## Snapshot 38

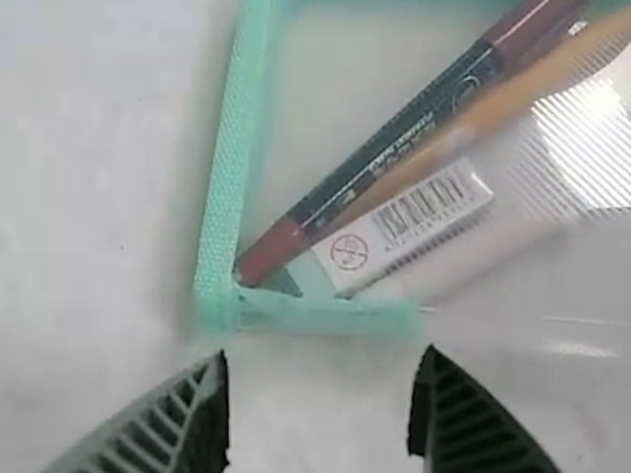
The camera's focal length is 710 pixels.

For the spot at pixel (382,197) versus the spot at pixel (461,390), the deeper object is the spot at pixel (382,197).
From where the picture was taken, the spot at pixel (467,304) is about 0.21 m away.
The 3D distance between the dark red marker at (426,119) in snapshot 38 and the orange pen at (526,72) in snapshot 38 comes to 0.03 m.
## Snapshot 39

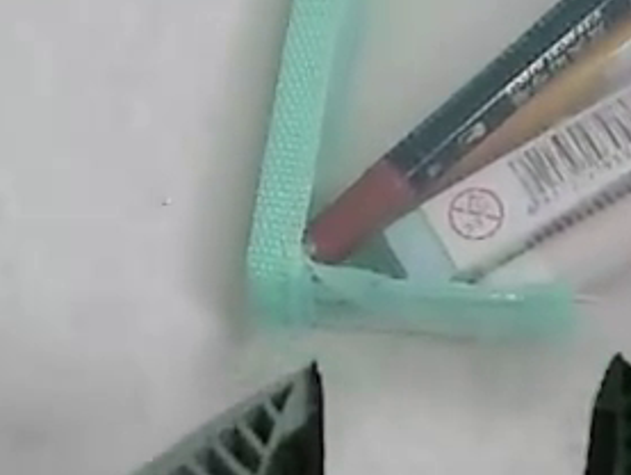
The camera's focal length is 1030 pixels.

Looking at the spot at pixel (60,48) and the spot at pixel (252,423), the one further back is the spot at pixel (60,48).
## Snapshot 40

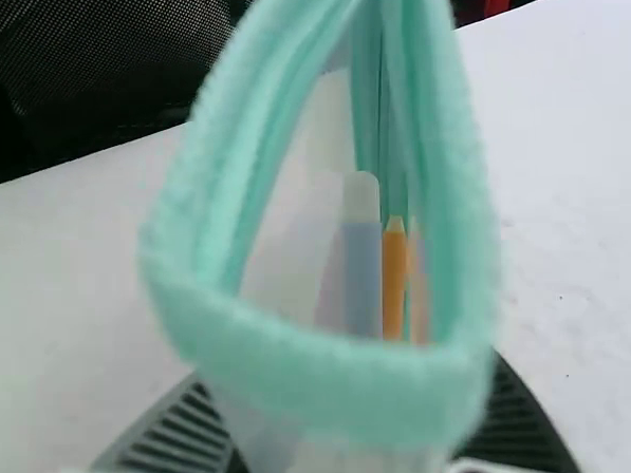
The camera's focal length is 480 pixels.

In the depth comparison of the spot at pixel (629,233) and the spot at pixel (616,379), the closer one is the spot at pixel (616,379).
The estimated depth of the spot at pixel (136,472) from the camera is 0.06 m.
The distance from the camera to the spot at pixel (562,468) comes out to 0.06 m.
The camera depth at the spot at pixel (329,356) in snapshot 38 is 0.21 m.
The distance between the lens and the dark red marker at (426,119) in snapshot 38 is 0.22 m.
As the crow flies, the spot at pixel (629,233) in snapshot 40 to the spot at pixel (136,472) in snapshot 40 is 0.30 m.
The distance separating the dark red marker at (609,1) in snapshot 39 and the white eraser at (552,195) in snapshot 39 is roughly 0.04 m.
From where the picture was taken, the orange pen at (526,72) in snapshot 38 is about 0.22 m away.
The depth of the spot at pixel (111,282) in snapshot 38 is 0.21 m.
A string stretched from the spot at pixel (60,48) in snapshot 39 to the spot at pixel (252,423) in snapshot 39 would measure 0.14 m.
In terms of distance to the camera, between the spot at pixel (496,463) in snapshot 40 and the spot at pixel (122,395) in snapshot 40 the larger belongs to the spot at pixel (122,395) in snapshot 40.
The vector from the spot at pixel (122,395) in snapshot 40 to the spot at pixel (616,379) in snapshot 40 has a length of 0.26 m.
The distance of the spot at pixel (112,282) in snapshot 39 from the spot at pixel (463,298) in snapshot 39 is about 0.07 m.
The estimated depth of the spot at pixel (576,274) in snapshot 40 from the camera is 0.27 m.
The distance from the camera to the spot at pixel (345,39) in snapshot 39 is 0.22 m.
